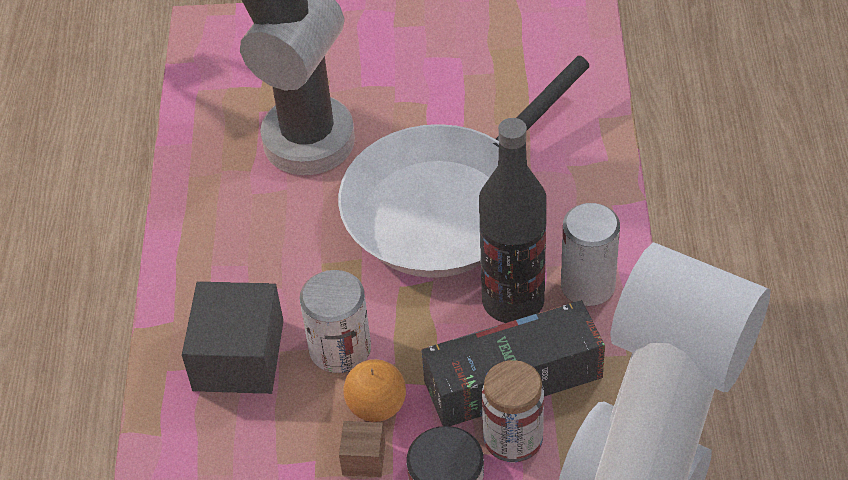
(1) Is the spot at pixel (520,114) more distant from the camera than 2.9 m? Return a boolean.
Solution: False
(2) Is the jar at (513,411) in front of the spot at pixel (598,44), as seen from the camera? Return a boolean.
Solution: True
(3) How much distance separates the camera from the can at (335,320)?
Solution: Roughly 1.72 m
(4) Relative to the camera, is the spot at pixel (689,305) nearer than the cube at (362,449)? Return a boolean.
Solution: True
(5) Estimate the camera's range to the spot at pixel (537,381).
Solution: Roughly 1.65 m
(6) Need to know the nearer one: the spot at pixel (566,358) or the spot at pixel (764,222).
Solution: The spot at pixel (566,358)
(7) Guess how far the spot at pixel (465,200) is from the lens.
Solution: Roughly 1.96 m
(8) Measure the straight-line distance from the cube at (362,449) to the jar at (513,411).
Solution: Roughly 0.18 m
